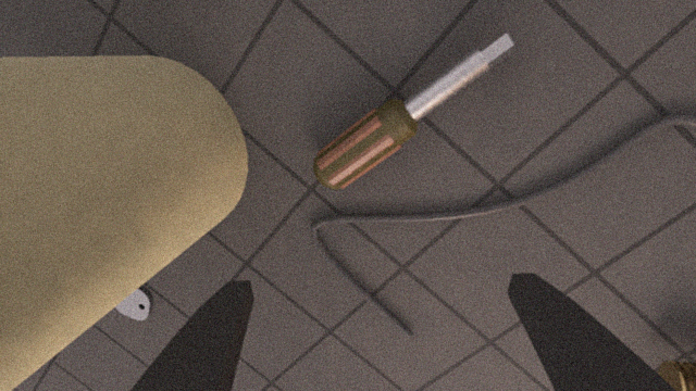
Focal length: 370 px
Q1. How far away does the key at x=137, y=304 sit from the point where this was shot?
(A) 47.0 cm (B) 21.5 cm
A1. (B) 21.5 cm

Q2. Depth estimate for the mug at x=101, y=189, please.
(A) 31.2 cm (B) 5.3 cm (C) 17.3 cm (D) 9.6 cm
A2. (D) 9.6 cm

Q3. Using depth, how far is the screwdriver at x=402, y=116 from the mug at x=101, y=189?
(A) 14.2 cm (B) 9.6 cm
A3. (B) 9.6 cm

